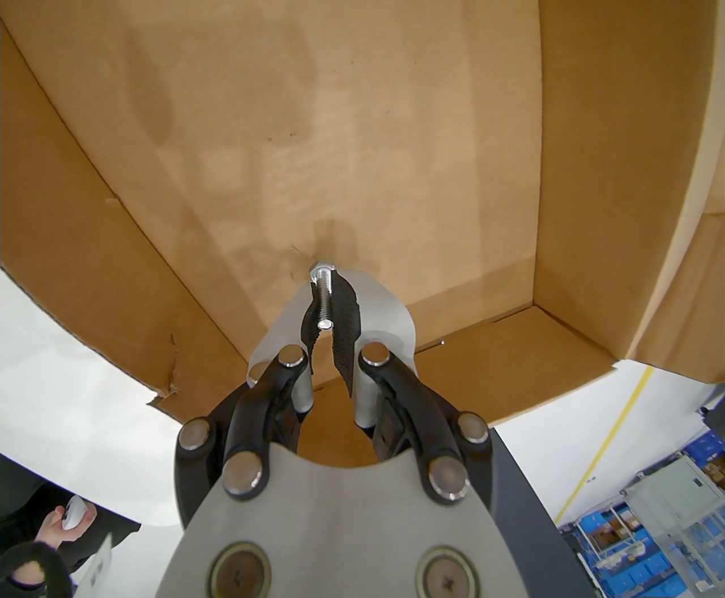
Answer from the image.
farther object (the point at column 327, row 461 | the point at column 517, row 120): the point at column 327, row 461
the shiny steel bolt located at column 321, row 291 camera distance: 12.6 centimeters
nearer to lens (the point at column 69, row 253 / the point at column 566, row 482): the point at column 69, row 253
